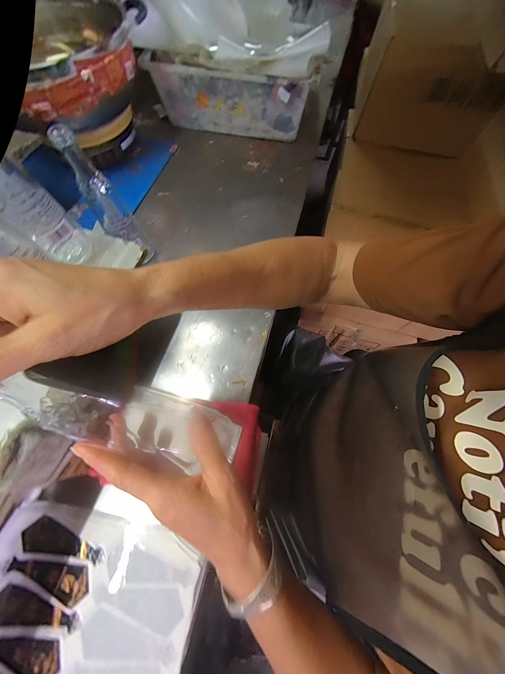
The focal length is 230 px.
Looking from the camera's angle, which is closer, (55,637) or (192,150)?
(55,637)

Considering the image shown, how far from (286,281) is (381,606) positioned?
0.824 ft

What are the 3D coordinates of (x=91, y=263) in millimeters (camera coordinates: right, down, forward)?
(-227, -104, 322)

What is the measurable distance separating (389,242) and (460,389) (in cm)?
14.0

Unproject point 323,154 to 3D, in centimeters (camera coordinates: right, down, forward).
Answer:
(47.8, -123.4, 154.9)

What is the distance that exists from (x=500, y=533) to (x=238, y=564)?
166 millimetres

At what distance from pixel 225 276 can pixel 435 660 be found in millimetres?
264

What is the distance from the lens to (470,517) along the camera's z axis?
14.0 centimetres

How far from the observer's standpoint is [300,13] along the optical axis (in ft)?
2.26

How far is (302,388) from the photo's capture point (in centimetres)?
47.3

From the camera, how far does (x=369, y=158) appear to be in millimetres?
830

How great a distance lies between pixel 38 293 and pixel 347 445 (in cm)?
27.9

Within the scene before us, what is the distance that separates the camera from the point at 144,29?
0.55m

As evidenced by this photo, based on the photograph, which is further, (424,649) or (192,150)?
(192,150)

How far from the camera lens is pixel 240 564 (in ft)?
0.57

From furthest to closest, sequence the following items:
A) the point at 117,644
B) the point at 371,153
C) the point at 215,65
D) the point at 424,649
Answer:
1. the point at 371,153
2. the point at 215,65
3. the point at 117,644
4. the point at 424,649

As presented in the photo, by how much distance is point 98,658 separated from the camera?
253mm

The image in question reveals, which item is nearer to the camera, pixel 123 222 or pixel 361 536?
pixel 361 536

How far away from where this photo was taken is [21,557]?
28.5 cm

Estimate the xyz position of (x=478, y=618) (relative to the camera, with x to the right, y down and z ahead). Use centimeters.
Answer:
(12.2, 15.2, 12.4)

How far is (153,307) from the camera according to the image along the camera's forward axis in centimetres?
15.5

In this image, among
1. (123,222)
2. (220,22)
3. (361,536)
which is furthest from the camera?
(220,22)

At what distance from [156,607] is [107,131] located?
2.684ft
